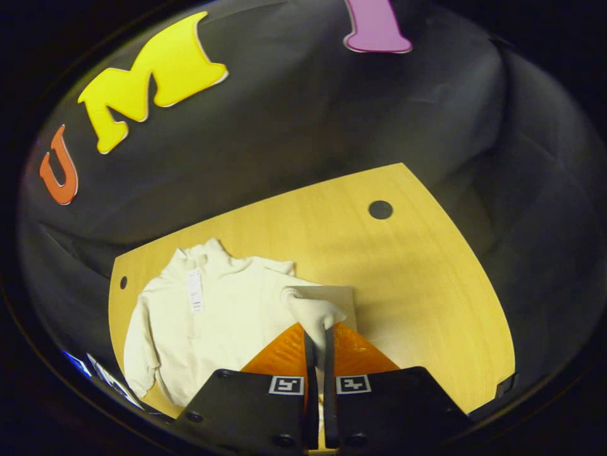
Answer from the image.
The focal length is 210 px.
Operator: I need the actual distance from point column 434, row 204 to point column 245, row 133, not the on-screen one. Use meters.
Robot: 0.400 meters
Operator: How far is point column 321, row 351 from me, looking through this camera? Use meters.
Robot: 0.095 meters
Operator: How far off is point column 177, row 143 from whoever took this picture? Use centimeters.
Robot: 34.0 centimeters
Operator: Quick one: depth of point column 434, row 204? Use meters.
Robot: 0.303 meters
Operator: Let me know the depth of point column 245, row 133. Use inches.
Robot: 14.5 inches
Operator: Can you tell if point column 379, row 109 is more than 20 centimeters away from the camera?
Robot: yes
